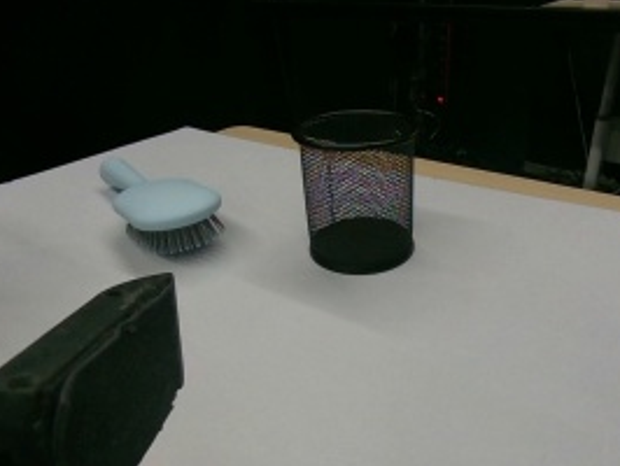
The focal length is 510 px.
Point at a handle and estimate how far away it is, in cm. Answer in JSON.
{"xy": [117, 171], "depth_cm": 50.6}
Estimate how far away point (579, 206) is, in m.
0.459
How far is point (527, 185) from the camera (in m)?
0.557
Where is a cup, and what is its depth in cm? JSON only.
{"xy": [378, 152], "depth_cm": 32.7}
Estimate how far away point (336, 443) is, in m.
0.245
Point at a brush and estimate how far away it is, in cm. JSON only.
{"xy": [168, 206], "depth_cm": 38.5}
